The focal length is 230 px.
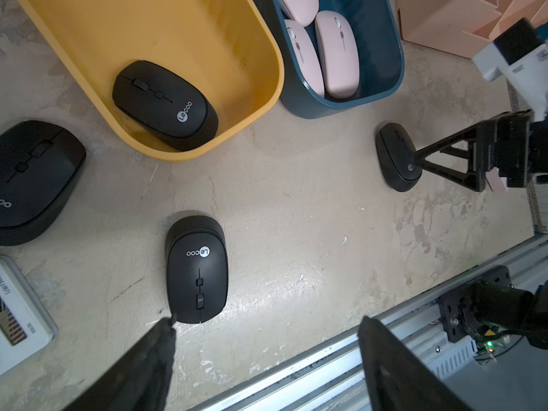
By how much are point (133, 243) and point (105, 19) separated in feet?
0.68

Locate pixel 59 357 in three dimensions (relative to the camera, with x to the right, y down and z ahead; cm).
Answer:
(-18.1, 12.0, 19.7)

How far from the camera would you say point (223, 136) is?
193 millimetres

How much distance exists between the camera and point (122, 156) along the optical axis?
222mm

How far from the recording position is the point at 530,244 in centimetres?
49.6

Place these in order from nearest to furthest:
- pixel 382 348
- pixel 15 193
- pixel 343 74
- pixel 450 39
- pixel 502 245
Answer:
1. pixel 382 348
2. pixel 15 193
3. pixel 343 74
4. pixel 450 39
5. pixel 502 245

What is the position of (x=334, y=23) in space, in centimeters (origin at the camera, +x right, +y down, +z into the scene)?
(7.9, -22.4, 29.6)

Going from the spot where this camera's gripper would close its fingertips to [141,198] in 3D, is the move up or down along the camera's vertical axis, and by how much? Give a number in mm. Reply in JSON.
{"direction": "up", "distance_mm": 55}

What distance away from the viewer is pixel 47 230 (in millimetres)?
198

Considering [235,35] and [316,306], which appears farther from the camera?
[316,306]

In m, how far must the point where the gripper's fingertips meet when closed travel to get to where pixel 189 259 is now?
0.14

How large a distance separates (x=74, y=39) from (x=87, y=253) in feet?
0.61

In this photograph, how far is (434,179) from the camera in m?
0.39

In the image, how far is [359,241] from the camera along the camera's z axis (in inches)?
12.69

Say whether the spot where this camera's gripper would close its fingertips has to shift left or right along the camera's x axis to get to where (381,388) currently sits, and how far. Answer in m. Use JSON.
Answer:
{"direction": "right", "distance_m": 0.038}

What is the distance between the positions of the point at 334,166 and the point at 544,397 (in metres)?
0.65

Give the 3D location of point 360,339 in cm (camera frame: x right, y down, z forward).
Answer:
(3.7, 5.4, 9.9)

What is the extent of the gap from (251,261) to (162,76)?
7.72 inches

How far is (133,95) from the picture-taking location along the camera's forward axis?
208 mm

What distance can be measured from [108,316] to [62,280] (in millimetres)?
48

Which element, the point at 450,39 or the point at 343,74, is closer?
the point at 343,74

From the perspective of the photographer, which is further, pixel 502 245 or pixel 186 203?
pixel 502 245

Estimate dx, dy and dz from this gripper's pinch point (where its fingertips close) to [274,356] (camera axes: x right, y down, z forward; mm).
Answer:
(1, 114, 173)

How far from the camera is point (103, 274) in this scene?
21.2 cm

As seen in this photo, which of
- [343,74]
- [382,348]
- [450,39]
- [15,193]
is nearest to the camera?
[382,348]

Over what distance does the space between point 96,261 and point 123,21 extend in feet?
0.73

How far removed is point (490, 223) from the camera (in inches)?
17.65
